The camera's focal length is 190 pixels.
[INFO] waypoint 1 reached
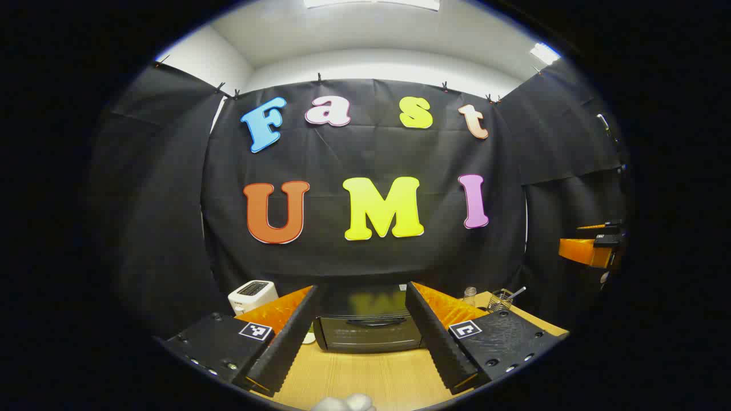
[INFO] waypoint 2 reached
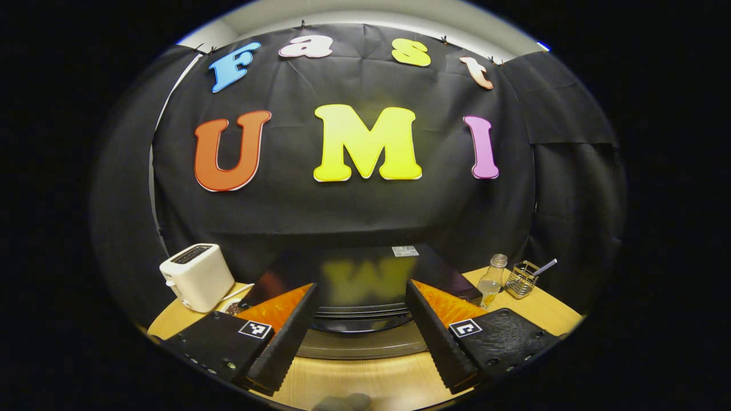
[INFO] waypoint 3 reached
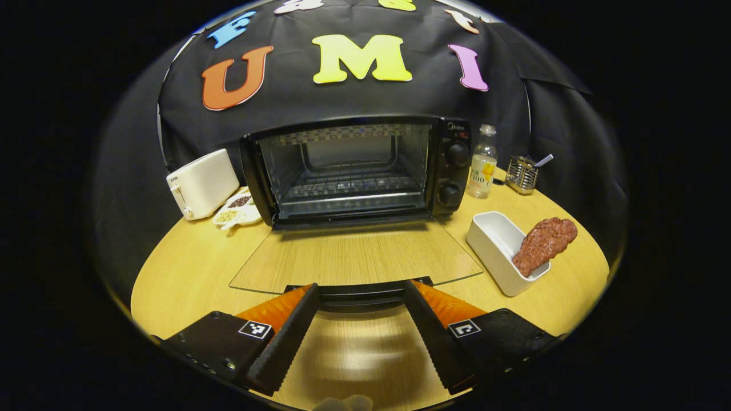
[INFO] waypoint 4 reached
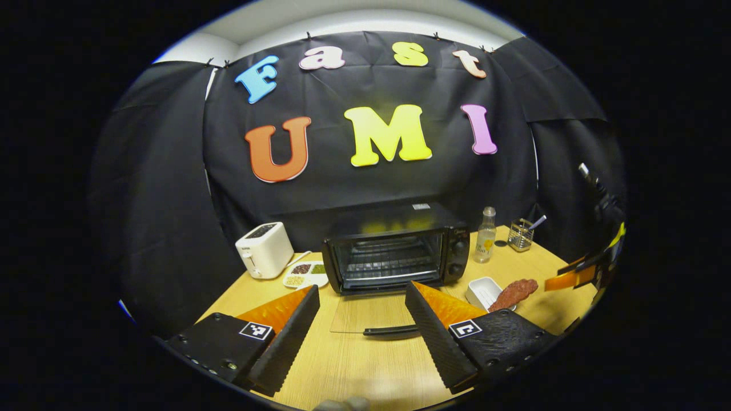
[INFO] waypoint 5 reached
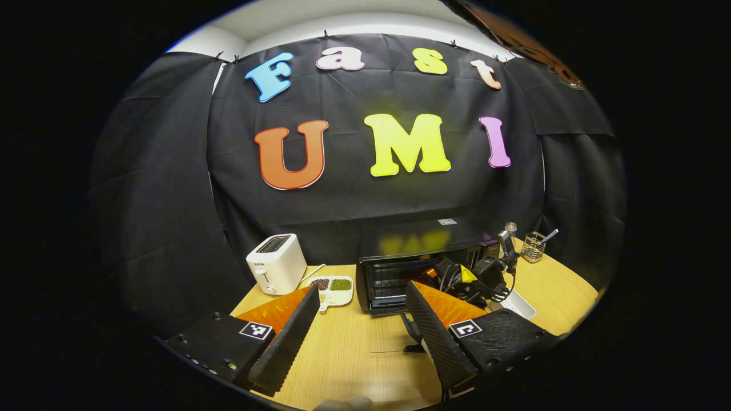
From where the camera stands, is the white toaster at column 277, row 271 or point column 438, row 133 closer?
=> The white toaster at column 277, row 271
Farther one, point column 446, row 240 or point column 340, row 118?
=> Point column 340, row 118
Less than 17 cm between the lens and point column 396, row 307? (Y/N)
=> N
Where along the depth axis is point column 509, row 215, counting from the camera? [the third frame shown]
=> About 28.9 cm
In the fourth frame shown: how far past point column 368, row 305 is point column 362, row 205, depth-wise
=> About 32.4 cm
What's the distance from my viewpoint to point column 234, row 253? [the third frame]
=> About 25.6 cm
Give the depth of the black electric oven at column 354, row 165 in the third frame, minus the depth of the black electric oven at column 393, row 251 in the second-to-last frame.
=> -10.3 cm
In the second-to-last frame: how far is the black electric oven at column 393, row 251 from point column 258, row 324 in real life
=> About 50.1 cm
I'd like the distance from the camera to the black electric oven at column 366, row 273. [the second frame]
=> About 25.4 cm
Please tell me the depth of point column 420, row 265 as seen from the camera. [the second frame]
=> About 26.7 cm
